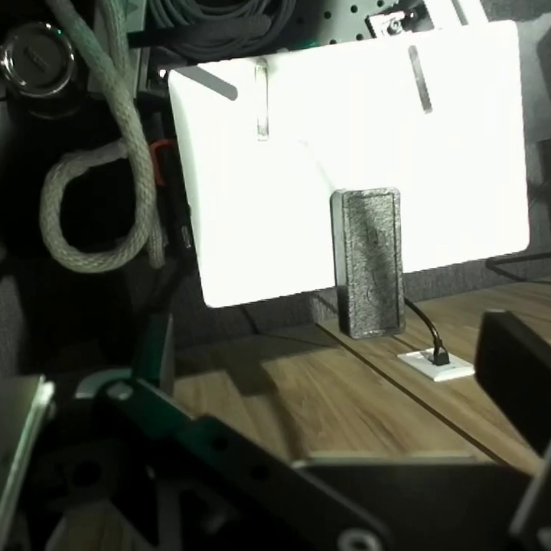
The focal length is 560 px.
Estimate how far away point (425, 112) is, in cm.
47.6
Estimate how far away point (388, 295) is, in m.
0.485
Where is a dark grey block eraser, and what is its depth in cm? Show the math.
Location: (366, 220)
Endpoints: (364, 190), (371, 336)
Apparent size = √((371 - 364)² + (336 - 190)²) = 146 px
Real size ≈ 12.6 cm
Distance = focal length × real size / apparent size = 560 × 12.6 / 146 = 48.3 cm
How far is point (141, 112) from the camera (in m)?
0.467
